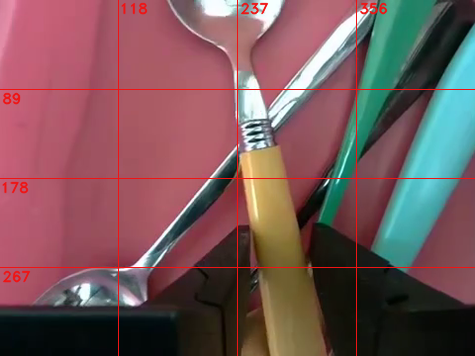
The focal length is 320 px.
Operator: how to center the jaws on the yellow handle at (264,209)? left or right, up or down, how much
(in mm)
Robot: left: 6 millimetres; up: 14 millimetres
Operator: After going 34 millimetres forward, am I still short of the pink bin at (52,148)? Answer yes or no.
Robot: no
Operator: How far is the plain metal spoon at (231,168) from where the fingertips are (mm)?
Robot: approximately 29 millimetres
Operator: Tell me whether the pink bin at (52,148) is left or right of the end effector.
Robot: left
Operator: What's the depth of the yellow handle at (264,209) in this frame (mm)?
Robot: approximately 99 millimetres
